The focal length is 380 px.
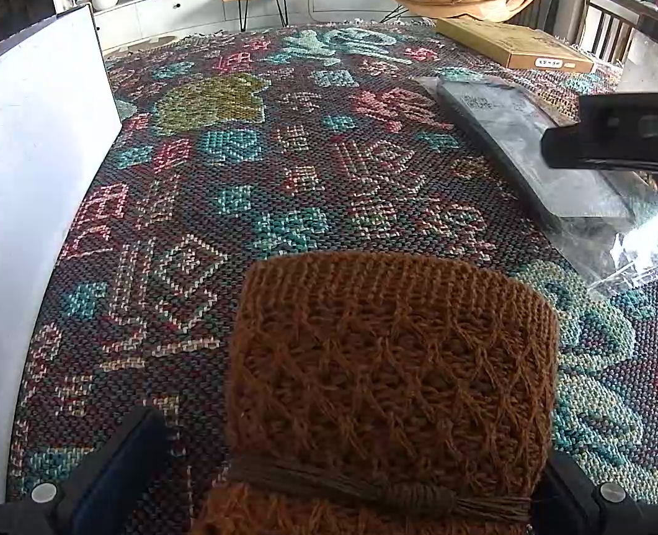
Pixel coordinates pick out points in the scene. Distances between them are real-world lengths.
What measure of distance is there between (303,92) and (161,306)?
0.622ft

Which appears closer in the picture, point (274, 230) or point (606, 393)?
point (606, 393)

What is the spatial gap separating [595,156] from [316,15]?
2657 millimetres

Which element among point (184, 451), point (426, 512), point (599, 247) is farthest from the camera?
point (599, 247)

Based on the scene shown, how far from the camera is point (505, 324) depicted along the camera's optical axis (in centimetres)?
6.9

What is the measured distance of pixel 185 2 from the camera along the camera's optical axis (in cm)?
193.4

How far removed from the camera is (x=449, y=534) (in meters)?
0.06

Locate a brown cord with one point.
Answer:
(383, 491)

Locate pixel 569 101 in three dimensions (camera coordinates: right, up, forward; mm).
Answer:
(222, 160, 281)

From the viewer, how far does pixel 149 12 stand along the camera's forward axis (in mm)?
1921

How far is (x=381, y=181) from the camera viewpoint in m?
0.18

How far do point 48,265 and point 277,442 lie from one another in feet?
0.48

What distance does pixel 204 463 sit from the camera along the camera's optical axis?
97 mm

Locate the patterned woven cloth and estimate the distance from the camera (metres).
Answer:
(321, 172), 0.186 metres

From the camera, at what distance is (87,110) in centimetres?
18.1

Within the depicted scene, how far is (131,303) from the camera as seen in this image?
13.5 centimetres

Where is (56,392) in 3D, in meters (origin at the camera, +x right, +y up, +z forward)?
(-0.100, -0.043, 0.108)

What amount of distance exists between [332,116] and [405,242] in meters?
0.11

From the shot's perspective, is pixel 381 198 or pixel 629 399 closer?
pixel 629 399
